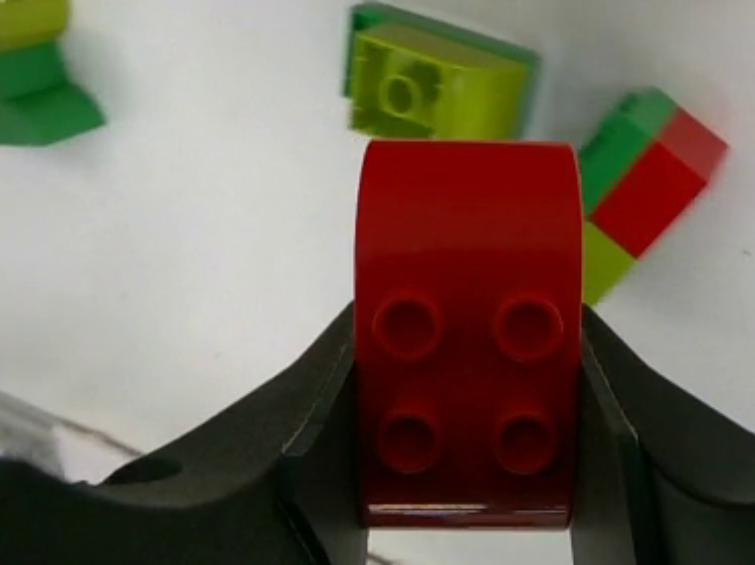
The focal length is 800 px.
Measured in 3D, the distance from the green lego at [17, 17] to the square lime brick at [420, 83] is 18 centimetres.
In real life, the red lego at [465, 224] is about 6 centimetres long.
Comparing the square lime brick at [420, 83] and the green lego at [17, 17], the smaller distance from the camera belongs to the square lime brick.
The breadth of the red lego at [465, 224] is about 3 centimetres.
